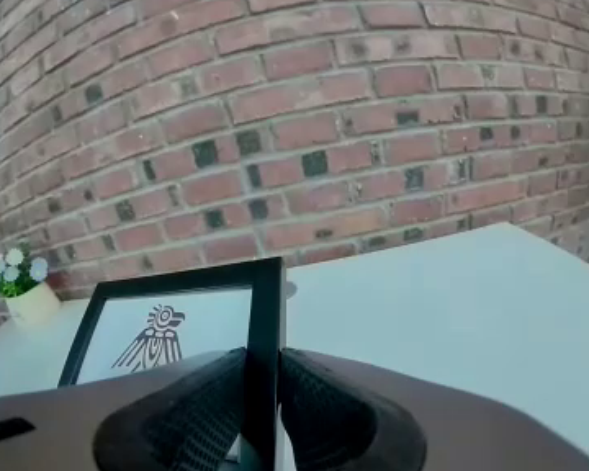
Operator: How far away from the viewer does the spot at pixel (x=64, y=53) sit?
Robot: around 0.287 m
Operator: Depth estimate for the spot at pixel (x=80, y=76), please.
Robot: around 0.312 m
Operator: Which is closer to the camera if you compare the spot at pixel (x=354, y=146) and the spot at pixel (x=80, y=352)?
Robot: the spot at pixel (x=80, y=352)
